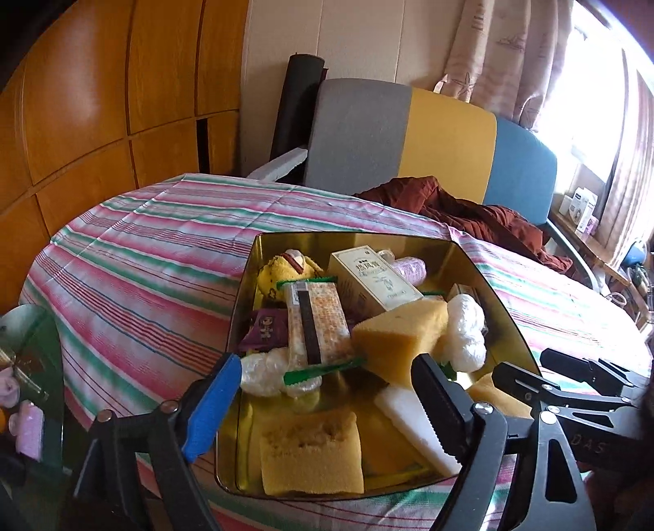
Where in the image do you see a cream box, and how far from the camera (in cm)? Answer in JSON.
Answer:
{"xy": [374, 280], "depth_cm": 24.4}

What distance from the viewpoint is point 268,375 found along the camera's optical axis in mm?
173

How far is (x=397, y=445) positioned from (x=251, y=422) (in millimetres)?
122

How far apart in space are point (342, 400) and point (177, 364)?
6.40 inches

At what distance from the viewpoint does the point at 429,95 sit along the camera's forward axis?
720mm

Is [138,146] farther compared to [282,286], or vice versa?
[138,146]

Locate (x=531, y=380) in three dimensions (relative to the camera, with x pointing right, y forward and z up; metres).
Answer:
(0.124, 0.105, -0.056)

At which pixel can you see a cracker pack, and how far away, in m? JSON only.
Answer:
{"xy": [317, 323], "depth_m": 0.201}

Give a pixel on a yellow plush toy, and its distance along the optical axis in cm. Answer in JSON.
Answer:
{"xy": [286, 272], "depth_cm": 25.0}

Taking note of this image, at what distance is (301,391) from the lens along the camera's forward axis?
0.177m

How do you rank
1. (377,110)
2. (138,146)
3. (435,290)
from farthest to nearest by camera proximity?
(377,110) → (138,146) → (435,290)

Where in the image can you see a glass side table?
(29, 368)

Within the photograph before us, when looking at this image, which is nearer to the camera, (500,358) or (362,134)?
(500,358)

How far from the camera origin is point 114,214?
0.434m

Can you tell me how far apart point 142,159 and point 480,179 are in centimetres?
128.8

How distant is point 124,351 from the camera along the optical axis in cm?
20.4

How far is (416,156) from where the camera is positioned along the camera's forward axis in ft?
2.763

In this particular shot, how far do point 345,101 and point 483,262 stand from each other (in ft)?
2.759

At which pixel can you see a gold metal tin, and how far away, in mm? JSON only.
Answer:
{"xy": [495, 302], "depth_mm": 243}

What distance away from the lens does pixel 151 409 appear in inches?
6.57

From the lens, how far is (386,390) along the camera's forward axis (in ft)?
0.606

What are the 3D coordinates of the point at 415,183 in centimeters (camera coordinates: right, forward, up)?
(23.2, 58.5, 26.7)
